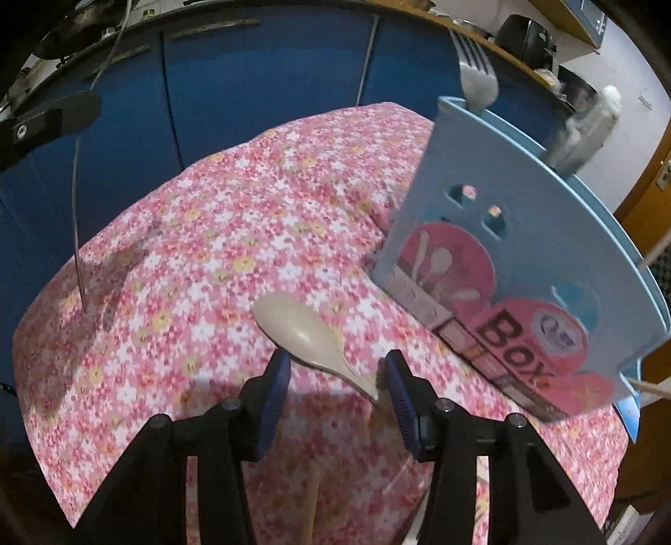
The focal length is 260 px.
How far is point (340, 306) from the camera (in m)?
0.144
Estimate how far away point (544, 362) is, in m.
0.095
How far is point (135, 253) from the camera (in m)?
0.143
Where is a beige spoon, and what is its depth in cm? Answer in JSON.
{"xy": [289, 322], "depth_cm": 12.9}
